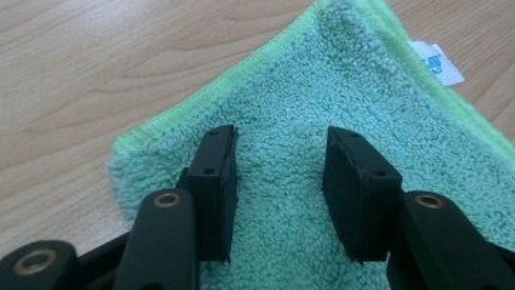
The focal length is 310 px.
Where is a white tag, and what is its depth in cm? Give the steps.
Position in the image: (430, 53)
Opposite edges: (421, 42), (455, 83)
Apparent span = sqrt((455 - 421)**2 + (83 - 42)**2) = 53 px
Actual span ~ 2.6 cm
Distance = focal length * actual span / apparent span = 310 * 2.6 / 53 = 15.2 cm
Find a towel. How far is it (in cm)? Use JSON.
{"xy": [337, 75], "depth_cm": 12.3}
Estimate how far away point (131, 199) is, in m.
0.10
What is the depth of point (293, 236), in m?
0.09
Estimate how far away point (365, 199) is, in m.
0.07
